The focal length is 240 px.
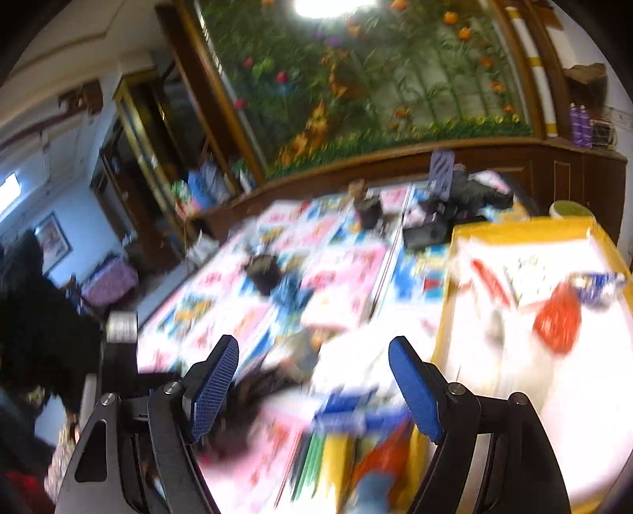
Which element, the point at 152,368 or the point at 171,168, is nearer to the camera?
the point at 152,368

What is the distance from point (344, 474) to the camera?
0.136 meters

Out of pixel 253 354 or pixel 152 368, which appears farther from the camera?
pixel 152 368

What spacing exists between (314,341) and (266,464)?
0.469 feet

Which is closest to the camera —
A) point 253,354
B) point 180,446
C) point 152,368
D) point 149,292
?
point 180,446

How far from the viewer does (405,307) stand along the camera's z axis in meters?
0.275

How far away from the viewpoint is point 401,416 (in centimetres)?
13.8

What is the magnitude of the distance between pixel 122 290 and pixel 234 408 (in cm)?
391.4

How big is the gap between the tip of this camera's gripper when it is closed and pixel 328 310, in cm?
15.6

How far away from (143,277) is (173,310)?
3810mm

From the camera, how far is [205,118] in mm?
1418

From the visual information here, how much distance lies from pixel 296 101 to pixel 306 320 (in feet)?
4.707

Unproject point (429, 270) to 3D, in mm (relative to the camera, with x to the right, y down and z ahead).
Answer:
(161, -3, 309)

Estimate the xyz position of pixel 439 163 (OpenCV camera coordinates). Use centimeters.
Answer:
(22.0, -18.9, 34.9)

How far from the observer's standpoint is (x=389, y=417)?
0.138 meters

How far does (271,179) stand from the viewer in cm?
163.8

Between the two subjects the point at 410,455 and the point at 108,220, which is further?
the point at 108,220

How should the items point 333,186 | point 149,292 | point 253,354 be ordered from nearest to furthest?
1. point 253,354
2. point 333,186
3. point 149,292

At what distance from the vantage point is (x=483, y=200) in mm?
360

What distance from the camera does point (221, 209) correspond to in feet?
5.710

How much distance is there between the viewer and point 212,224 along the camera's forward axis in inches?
75.05

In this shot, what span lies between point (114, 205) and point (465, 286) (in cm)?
481.4

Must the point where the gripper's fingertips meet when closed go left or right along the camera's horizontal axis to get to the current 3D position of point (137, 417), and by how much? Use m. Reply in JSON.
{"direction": "left", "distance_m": 0.061}

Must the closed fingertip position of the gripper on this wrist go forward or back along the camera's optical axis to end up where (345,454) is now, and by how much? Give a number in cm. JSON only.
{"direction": "forward", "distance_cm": 2.0}

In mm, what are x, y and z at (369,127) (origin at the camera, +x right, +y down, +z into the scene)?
(323, -830, 1177)

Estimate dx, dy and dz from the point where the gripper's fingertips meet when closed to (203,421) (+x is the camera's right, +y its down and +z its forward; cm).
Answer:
(-4.0, 1.6, -6.1)

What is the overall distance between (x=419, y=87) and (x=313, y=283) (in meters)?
1.261
